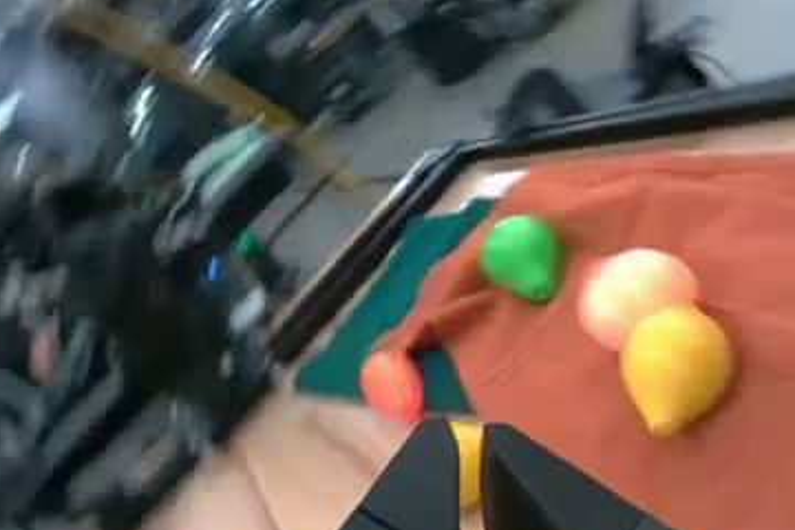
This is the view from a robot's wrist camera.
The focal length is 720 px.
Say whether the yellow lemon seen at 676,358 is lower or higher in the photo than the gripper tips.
higher
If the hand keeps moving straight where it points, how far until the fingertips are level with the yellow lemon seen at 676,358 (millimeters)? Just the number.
172
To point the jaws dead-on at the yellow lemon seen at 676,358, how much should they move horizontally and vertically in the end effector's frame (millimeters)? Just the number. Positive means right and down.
[107, 57]
